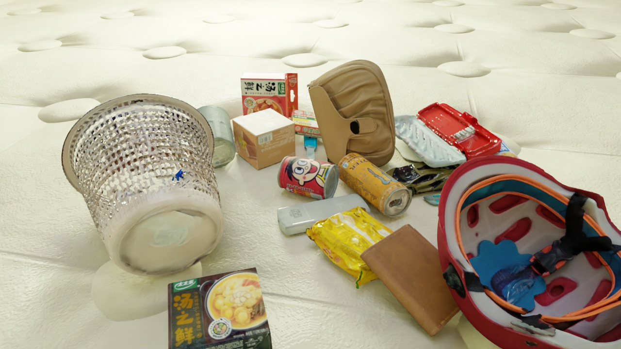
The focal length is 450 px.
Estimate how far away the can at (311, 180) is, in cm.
78.4
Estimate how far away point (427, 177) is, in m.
0.78
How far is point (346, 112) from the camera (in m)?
0.79
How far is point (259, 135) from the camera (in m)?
0.86
